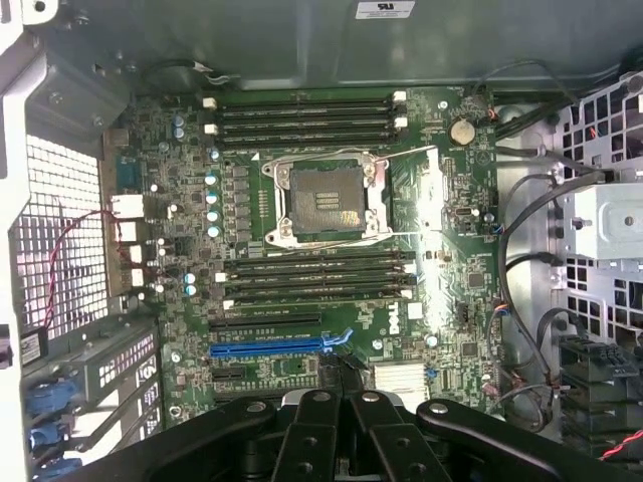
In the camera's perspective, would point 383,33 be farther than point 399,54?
No

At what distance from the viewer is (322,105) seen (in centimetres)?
31.5

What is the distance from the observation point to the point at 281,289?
0.318 m

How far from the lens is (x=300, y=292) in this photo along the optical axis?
1.047 feet

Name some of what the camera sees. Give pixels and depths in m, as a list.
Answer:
- CPU socket (325, 199): 0.319 m

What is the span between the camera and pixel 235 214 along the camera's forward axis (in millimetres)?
316

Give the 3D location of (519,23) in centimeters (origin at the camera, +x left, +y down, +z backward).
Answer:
(-11.9, -13.3, -23.3)

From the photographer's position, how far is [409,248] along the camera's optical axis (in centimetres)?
32.6

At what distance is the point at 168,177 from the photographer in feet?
1.032

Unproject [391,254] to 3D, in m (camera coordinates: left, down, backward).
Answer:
(-0.057, 0.007, -0.321)

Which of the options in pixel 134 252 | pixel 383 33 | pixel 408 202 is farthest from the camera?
pixel 408 202

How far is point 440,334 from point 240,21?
27.1 centimetres

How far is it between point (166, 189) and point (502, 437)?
29.4 cm

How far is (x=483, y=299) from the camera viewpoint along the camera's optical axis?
13.04 inches

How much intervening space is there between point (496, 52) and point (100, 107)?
0.266m

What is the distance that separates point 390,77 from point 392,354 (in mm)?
223

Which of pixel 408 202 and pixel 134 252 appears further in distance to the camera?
pixel 408 202

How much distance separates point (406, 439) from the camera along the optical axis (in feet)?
0.275
